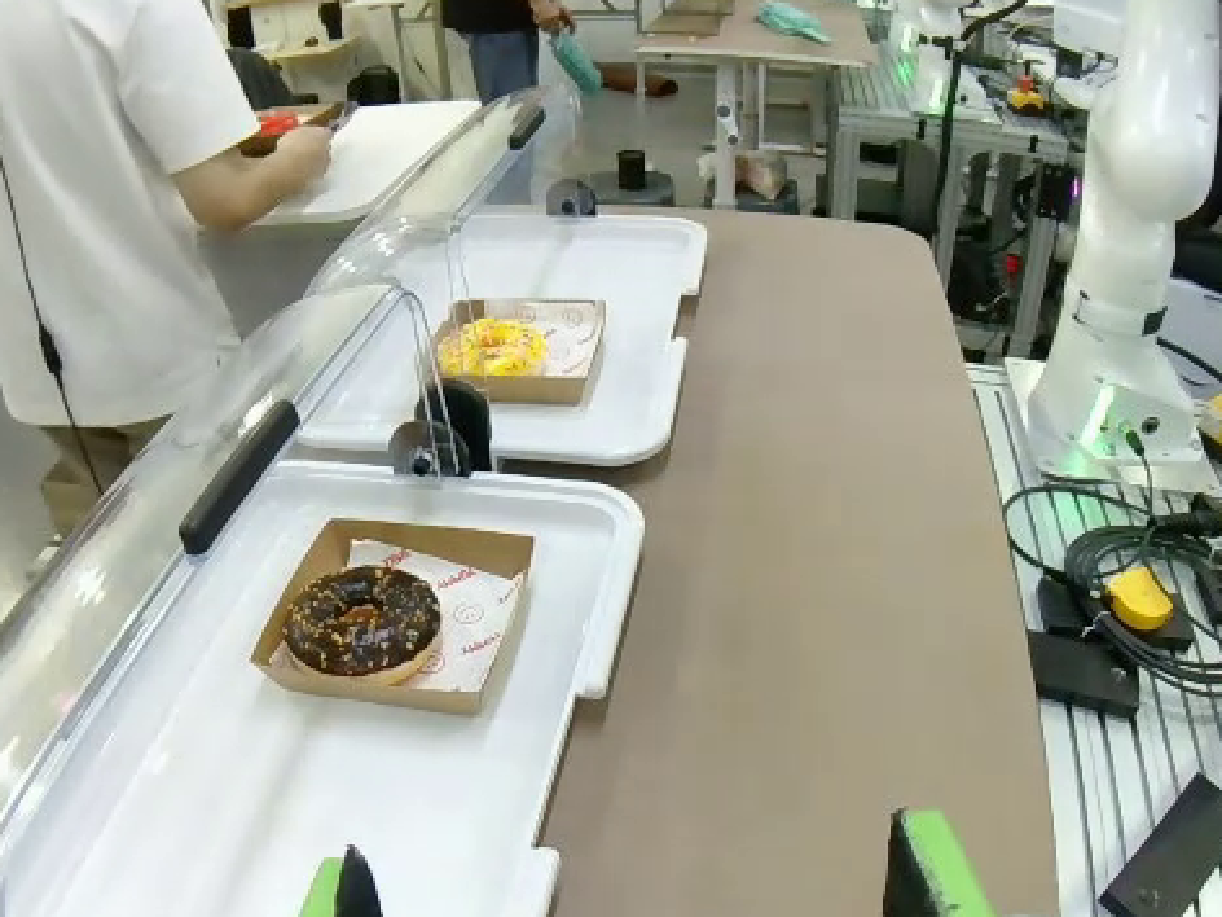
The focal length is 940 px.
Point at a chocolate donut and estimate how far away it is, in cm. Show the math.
Position in the image: (361, 622)
Opposite edges: (283, 621), (438, 621)
Apparent span = 438 - 283 = 155 px
True span ~ 9.1 cm
Distance from the camera = focal length * true span / apparent span = 940 * 9.1 / 155 = 55.2 cm
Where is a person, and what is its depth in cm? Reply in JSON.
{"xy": [89, 154], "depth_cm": 80.2}
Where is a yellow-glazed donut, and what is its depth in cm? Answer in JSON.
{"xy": [493, 343], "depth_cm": 76.6}
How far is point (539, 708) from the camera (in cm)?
51.7
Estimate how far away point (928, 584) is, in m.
0.581
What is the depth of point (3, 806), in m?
0.277
